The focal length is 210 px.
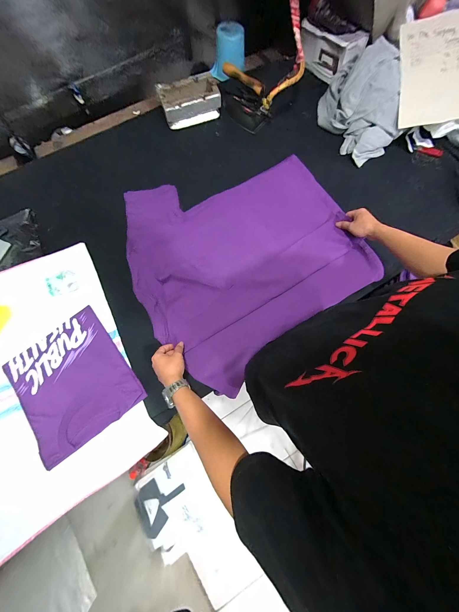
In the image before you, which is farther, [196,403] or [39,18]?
[39,18]

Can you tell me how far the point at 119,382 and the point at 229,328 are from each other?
0.34 metres

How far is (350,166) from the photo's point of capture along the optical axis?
772 mm

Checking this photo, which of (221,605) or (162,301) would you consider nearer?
(162,301)

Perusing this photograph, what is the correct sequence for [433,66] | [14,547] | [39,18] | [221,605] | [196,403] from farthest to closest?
[221,605], [39,18], [433,66], [14,547], [196,403]

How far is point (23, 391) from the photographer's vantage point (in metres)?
0.57

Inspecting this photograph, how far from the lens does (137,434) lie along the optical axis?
2.279 feet

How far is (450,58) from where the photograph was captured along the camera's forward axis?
0.66 meters

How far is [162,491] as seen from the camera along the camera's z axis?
3.332 ft

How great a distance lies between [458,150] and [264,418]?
113.6 cm

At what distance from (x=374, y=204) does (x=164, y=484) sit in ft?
5.06

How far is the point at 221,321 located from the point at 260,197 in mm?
464

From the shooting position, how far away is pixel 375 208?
2.601 feet

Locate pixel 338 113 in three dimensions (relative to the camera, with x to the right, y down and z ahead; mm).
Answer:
(392, -690, 751)

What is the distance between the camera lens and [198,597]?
101.3cm

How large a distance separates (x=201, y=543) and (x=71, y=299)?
1.28 meters

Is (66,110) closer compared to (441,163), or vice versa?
(441,163)

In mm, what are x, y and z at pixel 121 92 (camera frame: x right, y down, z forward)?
(-533, -1058, 1037)

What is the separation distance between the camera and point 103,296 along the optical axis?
0.65 m

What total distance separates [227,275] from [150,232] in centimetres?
29.6

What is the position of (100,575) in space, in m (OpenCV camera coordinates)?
(-0.449, 0.936, 0.728)

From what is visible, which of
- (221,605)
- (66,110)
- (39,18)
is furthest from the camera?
(221,605)

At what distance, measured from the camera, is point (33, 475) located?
1.994 ft
